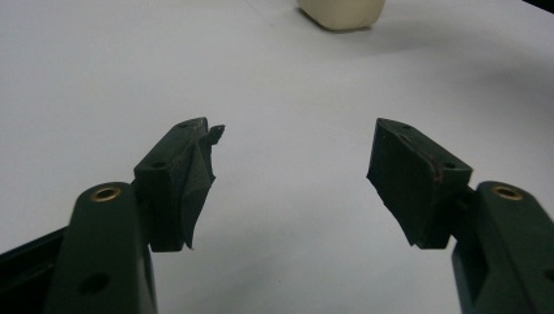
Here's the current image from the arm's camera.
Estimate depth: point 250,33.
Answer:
283mm
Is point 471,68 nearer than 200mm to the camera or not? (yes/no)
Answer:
No
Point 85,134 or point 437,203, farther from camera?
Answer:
Point 85,134
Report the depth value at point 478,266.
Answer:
66mm
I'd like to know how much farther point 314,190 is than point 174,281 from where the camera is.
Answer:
44mm
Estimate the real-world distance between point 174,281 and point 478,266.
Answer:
111mm
